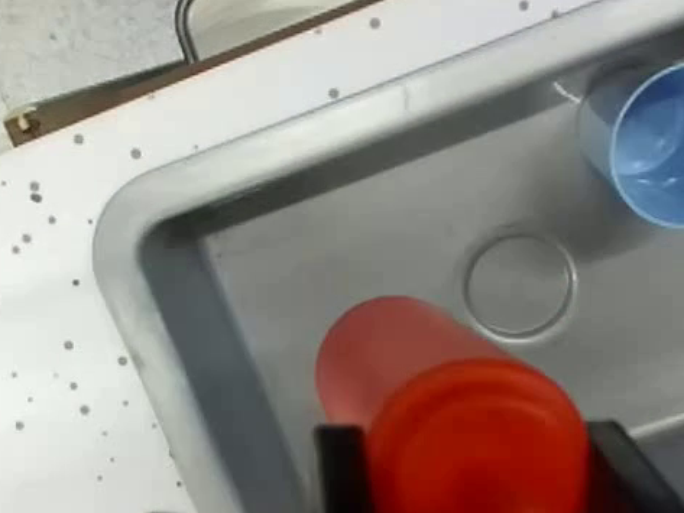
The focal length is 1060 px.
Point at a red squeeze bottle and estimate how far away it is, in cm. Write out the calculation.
Pixel: (472, 424)
Opposite edges: (369, 470), (557, 387)
Size in pixels = sqrt((557 - 369)^2 + (470 - 387)^2) = 206 px
Real size ≈ 3.0 cm
Distance from the camera = focal length * real size / size in pixels = 1060 * 3.0 / 206 = 15.4 cm
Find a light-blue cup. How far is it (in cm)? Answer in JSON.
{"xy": [678, 124], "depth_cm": 37.3}
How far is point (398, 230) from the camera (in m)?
0.393
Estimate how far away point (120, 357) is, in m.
0.343
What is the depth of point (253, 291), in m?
0.403
